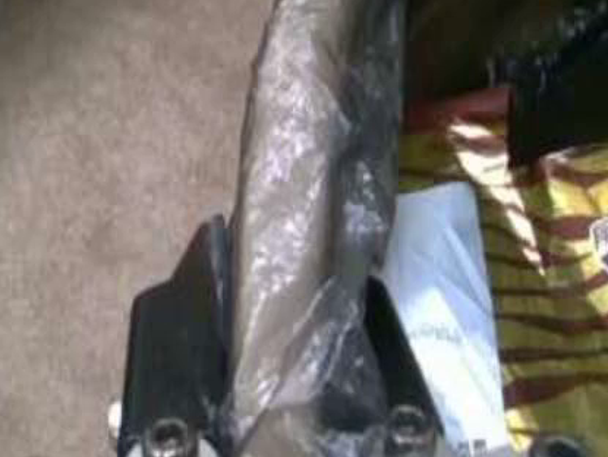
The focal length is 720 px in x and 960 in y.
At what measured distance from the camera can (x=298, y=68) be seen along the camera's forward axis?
122 mm

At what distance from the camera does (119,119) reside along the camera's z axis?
725mm

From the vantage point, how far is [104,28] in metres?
0.823

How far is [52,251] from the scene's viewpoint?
597 millimetres

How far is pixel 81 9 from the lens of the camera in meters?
0.842

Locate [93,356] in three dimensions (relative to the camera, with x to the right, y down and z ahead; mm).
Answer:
(-163, 74, 538)

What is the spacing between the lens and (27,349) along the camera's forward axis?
0.532m

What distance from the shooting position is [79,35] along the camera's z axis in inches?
31.79

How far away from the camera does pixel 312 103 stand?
0.394 feet

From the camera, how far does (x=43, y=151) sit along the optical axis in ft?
2.230

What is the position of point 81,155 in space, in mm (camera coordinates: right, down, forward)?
(-218, -54, 681)

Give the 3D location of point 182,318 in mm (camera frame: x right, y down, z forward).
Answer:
(-21, 12, 123)
